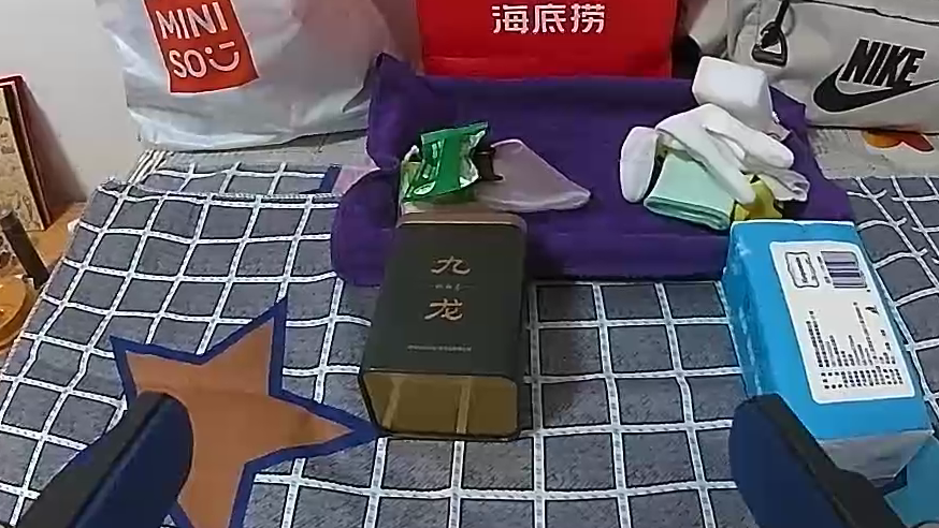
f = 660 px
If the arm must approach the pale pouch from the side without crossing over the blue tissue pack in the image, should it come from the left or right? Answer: Left
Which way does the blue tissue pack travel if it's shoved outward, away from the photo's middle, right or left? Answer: Right
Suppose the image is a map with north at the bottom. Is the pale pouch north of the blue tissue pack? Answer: No
